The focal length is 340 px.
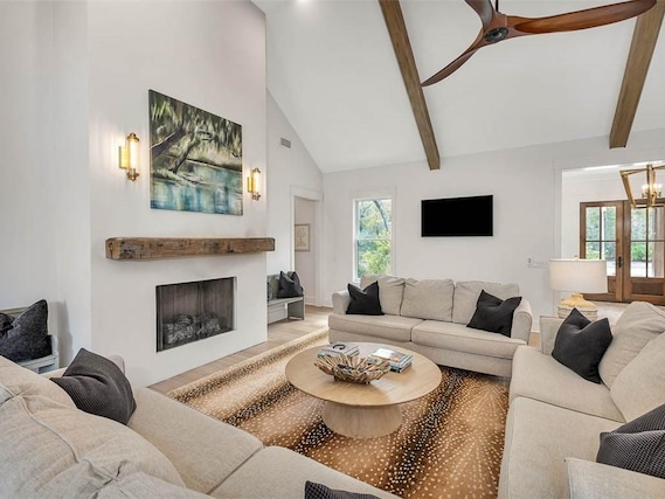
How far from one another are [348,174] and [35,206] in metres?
4.85

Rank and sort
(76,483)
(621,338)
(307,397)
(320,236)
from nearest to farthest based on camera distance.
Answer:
(76,483)
(621,338)
(307,397)
(320,236)

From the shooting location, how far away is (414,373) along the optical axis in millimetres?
2388

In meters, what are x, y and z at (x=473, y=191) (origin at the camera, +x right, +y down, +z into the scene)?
(2.31, -0.96, 5.51)

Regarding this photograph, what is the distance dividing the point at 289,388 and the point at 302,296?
270 centimetres

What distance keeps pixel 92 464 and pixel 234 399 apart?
215 cm

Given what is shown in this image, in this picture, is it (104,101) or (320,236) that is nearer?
(104,101)

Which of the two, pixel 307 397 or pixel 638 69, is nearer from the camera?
pixel 307 397

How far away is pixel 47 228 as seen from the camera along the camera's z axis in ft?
10.1

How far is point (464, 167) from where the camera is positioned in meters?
5.59

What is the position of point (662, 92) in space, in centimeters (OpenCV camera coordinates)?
(390, -186, 397)

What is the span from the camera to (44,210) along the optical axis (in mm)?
3058

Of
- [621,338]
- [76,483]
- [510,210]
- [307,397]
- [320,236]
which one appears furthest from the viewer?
[320,236]

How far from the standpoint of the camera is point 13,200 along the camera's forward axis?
2.91m

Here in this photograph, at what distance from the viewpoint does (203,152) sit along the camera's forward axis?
3562mm

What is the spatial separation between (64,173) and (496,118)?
5.21m

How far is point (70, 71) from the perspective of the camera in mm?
2850

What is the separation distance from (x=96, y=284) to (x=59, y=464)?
233 cm

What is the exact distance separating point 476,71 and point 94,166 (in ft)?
14.6

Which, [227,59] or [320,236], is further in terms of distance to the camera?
[320,236]

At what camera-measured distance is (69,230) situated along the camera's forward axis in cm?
294

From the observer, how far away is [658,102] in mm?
4062

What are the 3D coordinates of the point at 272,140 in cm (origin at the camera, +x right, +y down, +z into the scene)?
(-100, -182, 570)
